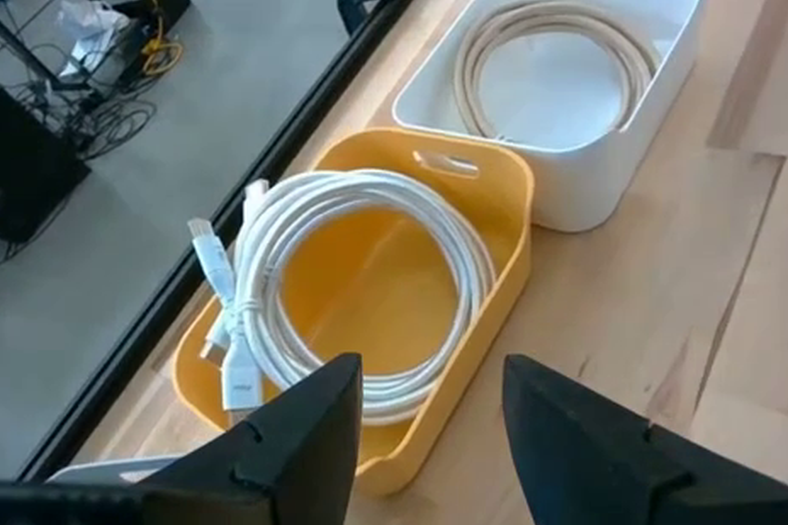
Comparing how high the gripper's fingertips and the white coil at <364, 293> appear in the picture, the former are lower.
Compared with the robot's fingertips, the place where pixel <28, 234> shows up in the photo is higher.
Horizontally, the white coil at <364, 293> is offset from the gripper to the left.
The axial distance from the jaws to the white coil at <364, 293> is 27 cm.
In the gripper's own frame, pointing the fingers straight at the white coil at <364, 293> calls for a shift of 1 cm to the left and 9 cm down.
